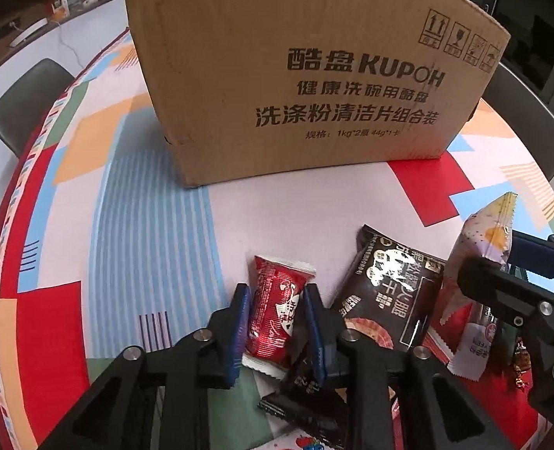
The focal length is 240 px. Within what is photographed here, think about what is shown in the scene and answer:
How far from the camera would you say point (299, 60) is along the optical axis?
93 mm

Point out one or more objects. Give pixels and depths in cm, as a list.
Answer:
- red snack packet (277, 312): 10.7 cm

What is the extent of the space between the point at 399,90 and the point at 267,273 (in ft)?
0.431

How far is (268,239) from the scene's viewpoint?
0.146 m

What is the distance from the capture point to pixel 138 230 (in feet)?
0.481

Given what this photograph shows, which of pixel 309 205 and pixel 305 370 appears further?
pixel 309 205

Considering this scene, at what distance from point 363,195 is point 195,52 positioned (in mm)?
140

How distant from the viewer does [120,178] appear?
17.0 centimetres

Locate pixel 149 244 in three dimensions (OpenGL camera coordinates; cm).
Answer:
(-8.4, -1.2, -14.2)

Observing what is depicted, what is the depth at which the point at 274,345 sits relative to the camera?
100 mm

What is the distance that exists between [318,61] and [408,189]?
125mm

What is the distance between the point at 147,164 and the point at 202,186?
62 millimetres

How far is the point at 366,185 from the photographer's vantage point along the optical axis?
170 mm

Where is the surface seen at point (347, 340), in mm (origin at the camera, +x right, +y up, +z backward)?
(25, -40, -75)

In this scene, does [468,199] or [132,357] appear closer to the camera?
[132,357]

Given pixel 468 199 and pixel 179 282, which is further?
pixel 468 199

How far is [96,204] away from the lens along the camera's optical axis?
0.514ft

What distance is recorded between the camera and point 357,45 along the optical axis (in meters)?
0.087
